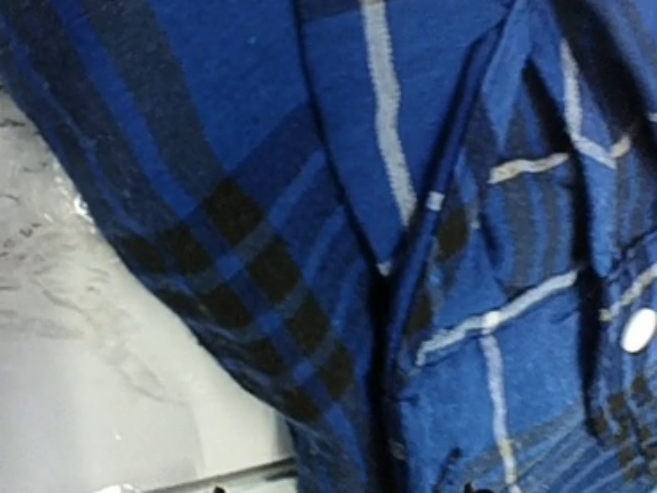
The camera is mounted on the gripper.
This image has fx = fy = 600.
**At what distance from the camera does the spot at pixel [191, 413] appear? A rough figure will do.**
Approx. 102 millimetres.

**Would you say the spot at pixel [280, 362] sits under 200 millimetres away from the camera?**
Yes.

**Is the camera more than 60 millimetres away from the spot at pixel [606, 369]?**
Yes.

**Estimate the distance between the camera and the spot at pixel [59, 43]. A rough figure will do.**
Approx. 68 millimetres.

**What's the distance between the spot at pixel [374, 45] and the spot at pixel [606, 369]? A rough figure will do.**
Approx. 106 millimetres.

